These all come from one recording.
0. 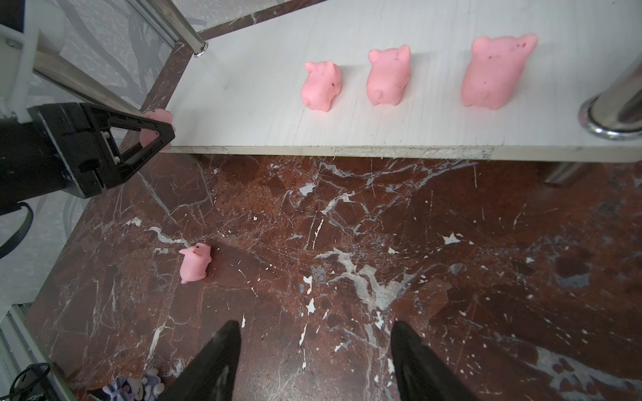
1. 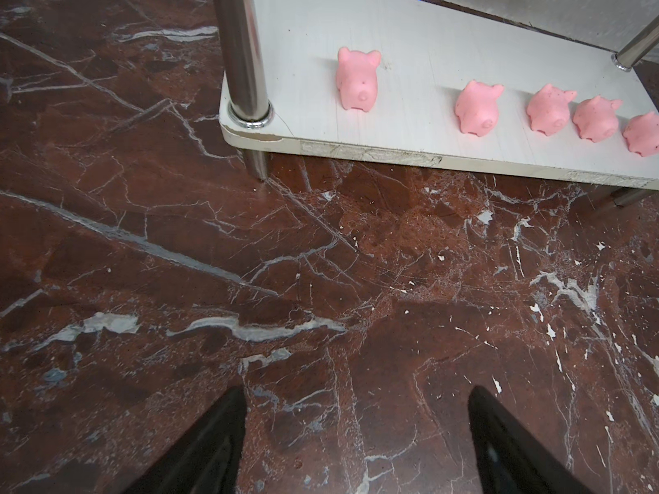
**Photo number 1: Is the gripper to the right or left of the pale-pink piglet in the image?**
left

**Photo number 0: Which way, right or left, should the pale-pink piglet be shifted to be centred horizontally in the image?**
right

